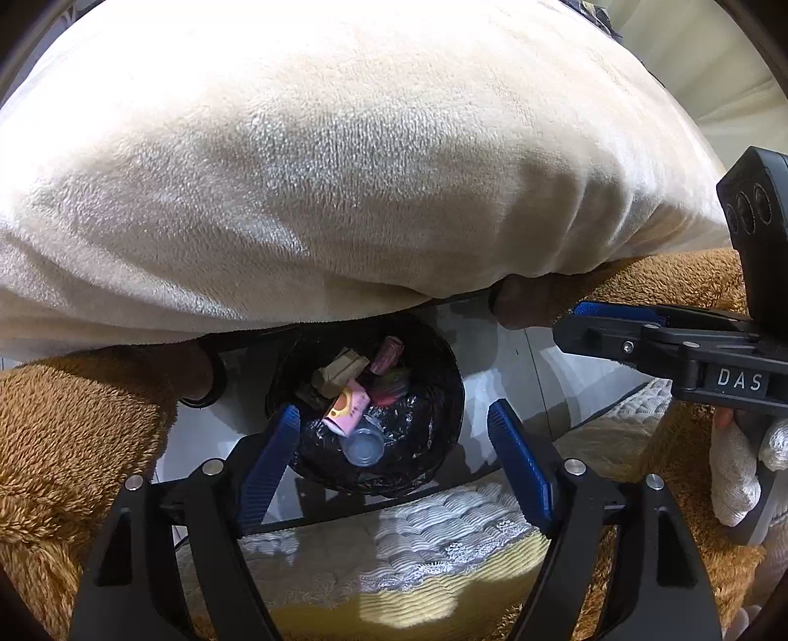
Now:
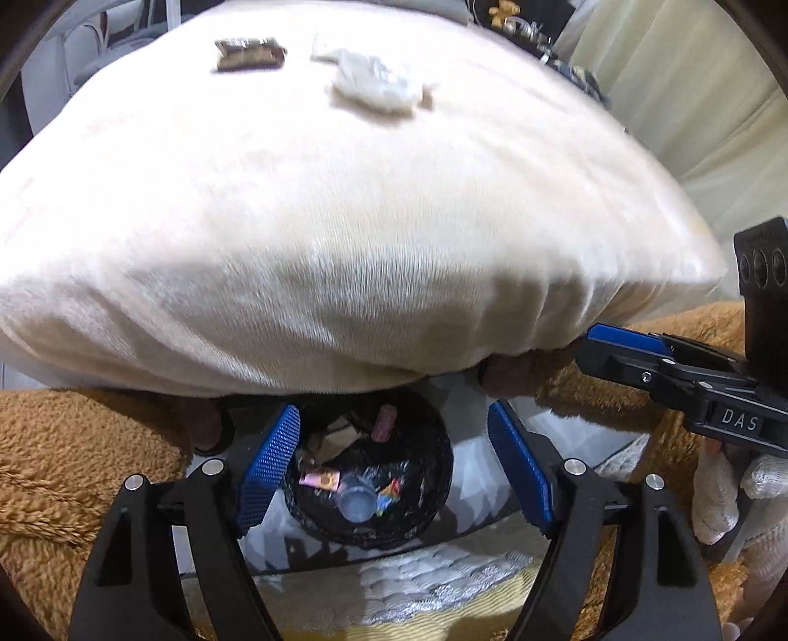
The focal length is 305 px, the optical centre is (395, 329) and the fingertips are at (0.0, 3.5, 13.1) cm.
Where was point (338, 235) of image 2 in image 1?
[292, 89]
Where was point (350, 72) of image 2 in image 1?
out of view
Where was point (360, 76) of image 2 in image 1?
out of view
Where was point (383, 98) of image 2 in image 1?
out of view
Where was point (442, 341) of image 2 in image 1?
[451, 251]
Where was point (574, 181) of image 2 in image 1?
[600, 79]
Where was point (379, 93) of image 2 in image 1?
out of view
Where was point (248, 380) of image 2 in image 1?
[200, 313]
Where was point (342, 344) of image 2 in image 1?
[315, 252]
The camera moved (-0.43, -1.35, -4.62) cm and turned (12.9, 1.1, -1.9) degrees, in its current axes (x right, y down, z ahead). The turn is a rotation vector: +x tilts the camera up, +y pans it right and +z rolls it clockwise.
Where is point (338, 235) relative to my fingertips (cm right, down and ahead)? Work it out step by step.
Match in image 1: (292, 89)
Lens distortion: too large to triangulate
Depth by eye ≈ 12.1 cm
Right of the camera ≈ -2.4 cm
Down from the camera ≈ -3.9 cm
Offset = (right, down, depth) − fingertips = (-2.4, -3.9, 12.1) − (0.0, 3.5, 13.1) = (-2.4, -7.4, -1.0) cm
Is that point where the fingertips would close? no
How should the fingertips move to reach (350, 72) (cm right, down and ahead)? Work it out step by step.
Match in image 1: out of view, so can't triangulate
Depth by eye ≈ 13.0 cm
Right of the camera ≈ -2.7 cm
Down from the camera ≈ -15.1 cm
Offset = (right, down, depth) − fingertips = (-2.7, -15.1, 13.0) − (0.0, 3.5, 13.1) = (-2.7, -18.6, -0.1) cm
Is that point where the fingertips would close? no
